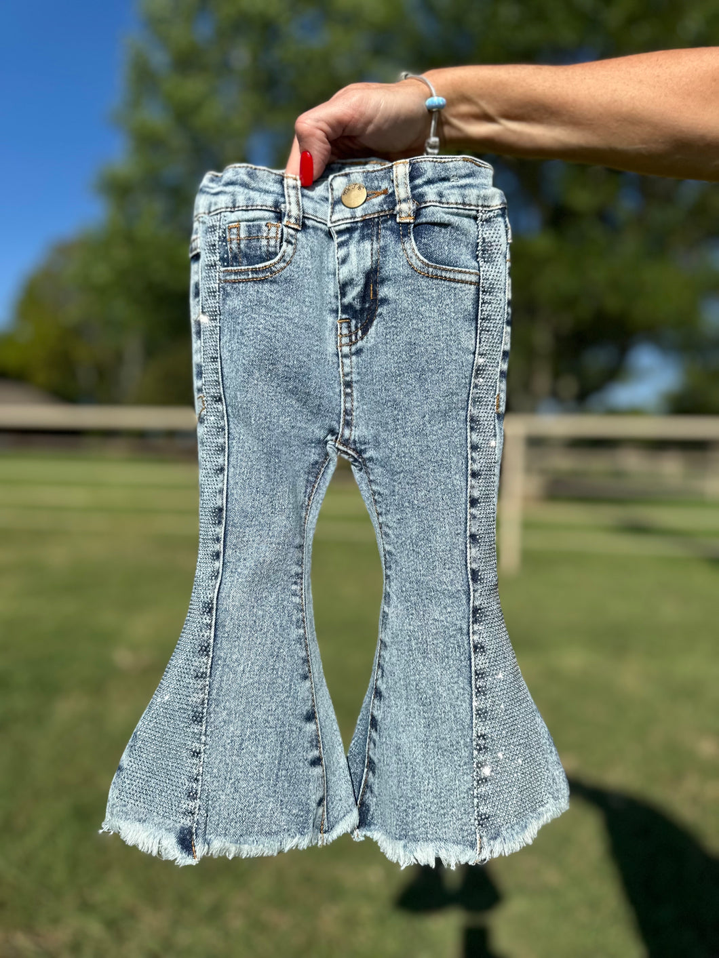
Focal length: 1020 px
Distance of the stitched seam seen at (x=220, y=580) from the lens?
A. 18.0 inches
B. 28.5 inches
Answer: B. 28.5 inches
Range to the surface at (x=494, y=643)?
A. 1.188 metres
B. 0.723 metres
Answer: B. 0.723 metres
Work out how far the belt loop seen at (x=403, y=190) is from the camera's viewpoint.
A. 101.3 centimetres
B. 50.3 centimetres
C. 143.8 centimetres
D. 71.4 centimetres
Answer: D. 71.4 centimetres
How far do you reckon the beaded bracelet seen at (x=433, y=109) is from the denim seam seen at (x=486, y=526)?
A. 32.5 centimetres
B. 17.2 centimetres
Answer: A. 32.5 centimetres
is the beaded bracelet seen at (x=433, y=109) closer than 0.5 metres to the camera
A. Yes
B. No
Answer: B. No
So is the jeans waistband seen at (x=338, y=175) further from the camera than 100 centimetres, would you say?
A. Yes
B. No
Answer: B. No
